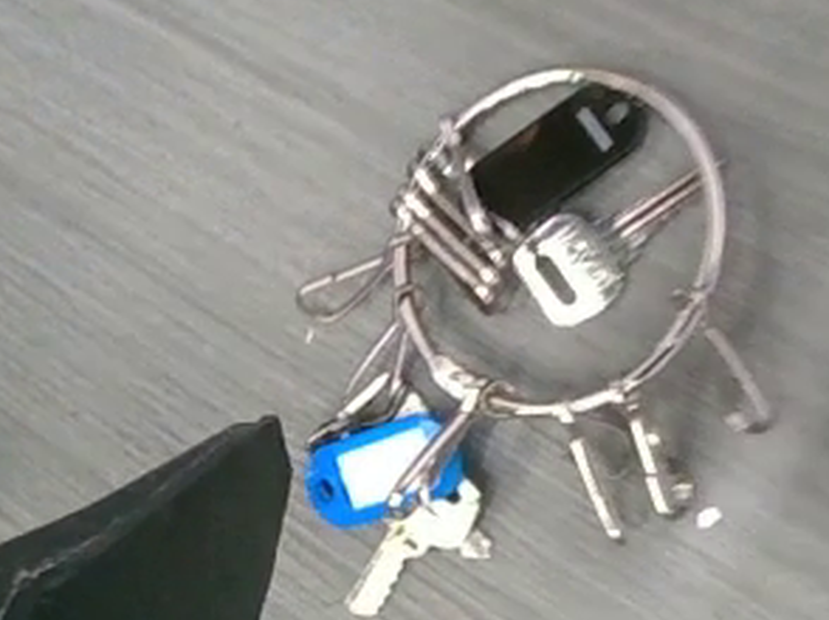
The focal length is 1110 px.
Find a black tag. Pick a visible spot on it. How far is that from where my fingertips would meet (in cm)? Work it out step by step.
Where the fingertips would meet: pixel (558, 465), depth: about 14.9 cm
Black tag: pixel (539, 164), depth: about 25.9 cm
Ahead = object depth - fingertip depth = 25.9 - 14.9 = 11.0 cm
Right of the fingertips: about -0.6 cm
Down from the fingertips: about -5.7 cm
Straight-line distance = sqrt(ahead^2 + right^2 + down^2) = sqrt(11.0^2 + (-0.6)^2 + (-5.7)^2) = 12.4 cm
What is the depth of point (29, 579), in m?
0.092
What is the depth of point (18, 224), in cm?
31.9
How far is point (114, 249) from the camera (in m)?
0.308
